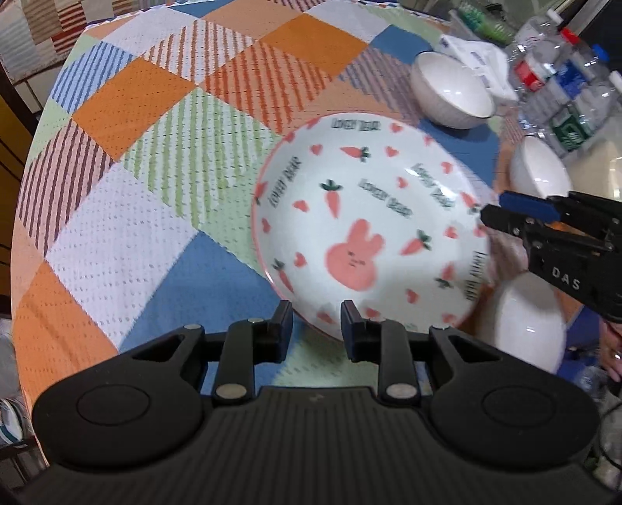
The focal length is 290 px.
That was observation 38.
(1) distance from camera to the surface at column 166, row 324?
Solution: About 19.8 cm.
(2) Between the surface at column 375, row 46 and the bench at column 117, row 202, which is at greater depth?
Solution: The surface at column 375, row 46.
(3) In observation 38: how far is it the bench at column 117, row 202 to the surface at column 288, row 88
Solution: About 22.0 cm.
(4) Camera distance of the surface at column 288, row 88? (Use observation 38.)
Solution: About 29.8 cm.
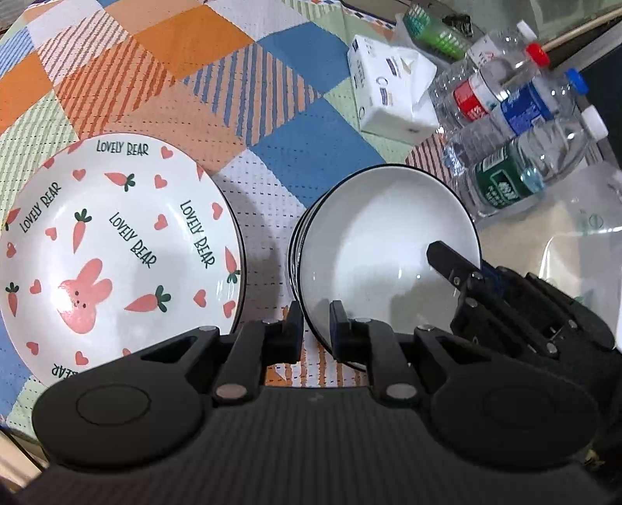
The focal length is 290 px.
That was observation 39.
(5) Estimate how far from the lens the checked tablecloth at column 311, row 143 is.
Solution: About 28.9 cm.
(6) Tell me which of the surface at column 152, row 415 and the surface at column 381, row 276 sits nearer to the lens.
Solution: The surface at column 152, row 415.
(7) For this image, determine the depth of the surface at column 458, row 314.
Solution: About 12.7 cm.
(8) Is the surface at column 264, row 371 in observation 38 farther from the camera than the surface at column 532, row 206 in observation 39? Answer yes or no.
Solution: No.
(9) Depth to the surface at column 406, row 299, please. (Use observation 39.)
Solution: About 17.9 cm.
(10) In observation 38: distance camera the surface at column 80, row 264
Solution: About 19.4 cm.
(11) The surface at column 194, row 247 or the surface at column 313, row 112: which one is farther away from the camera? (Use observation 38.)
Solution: The surface at column 313, row 112.
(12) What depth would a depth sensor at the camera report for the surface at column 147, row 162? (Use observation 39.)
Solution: About 18.8 cm.
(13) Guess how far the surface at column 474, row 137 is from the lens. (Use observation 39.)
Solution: About 30.6 cm.
